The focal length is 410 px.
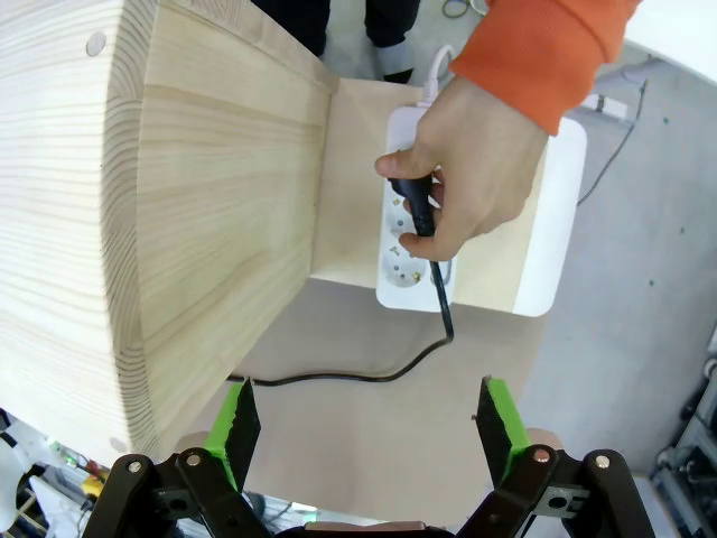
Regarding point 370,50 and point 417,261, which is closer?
point 417,261

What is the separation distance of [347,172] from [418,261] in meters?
0.11

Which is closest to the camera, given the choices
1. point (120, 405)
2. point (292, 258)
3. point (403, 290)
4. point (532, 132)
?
point (120, 405)

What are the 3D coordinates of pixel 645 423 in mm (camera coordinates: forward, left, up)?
(1432, -1294, -652)

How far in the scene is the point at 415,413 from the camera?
0.50 m

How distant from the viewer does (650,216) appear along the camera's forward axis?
1.21m

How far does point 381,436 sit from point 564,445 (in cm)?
140.6

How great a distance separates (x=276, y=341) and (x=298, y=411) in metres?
0.11

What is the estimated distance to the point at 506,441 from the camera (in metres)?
0.10

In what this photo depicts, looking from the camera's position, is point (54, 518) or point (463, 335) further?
point (54, 518)

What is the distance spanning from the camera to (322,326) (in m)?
0.48

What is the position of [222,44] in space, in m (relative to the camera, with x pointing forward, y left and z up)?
(0.146, 0.058, 0.099)

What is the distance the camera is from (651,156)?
3.780ft

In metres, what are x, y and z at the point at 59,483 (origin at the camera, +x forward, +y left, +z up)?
(0.954, 0.985, -0.675)

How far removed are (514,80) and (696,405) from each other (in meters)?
2.04

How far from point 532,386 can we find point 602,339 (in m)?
0.33

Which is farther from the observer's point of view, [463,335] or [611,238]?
[611,238]

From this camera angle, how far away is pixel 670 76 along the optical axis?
1049mm

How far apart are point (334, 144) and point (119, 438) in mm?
311

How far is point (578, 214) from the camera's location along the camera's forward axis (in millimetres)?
1256

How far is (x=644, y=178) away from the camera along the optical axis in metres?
1.18

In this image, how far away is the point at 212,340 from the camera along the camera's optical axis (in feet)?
0.65

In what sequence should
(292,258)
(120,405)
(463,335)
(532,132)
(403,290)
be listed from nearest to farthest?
(120,405) → (532,132) → (292,258) → (403,290) → (463,335)
